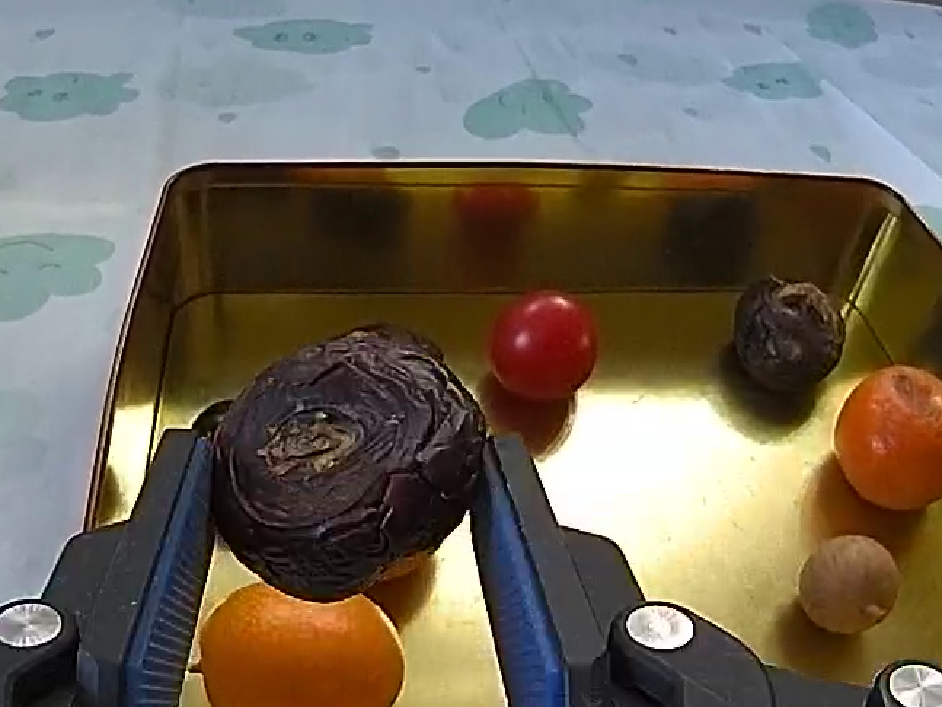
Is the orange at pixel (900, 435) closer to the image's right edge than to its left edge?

yes

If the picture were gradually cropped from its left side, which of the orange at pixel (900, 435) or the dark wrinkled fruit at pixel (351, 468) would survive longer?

the orange

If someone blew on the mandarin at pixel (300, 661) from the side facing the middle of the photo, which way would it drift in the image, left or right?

left

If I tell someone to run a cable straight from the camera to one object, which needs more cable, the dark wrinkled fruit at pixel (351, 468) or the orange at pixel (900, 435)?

the orange

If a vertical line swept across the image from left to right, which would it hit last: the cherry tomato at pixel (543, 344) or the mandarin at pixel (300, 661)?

the cherry tomato

